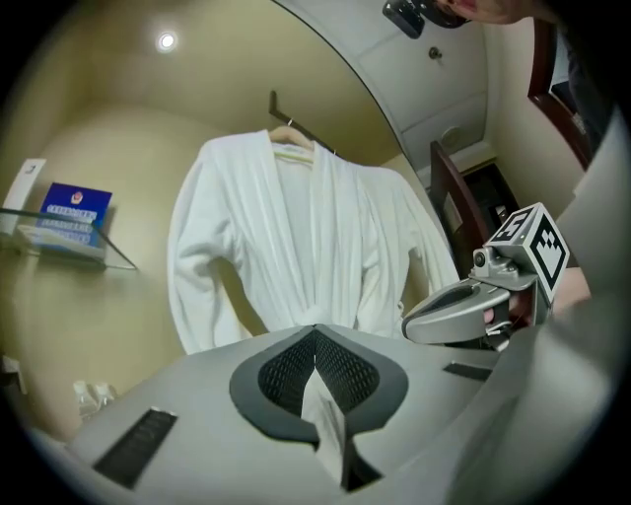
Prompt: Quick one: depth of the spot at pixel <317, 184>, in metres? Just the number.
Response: 0.352

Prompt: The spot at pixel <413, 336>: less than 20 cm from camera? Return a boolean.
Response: true

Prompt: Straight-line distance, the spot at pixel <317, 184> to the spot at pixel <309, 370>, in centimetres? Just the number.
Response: 36.5

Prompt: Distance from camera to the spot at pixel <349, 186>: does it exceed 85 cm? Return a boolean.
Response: false

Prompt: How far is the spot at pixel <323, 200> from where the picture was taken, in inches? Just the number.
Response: 13.6

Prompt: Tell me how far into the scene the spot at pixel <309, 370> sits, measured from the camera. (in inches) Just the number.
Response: 3.7

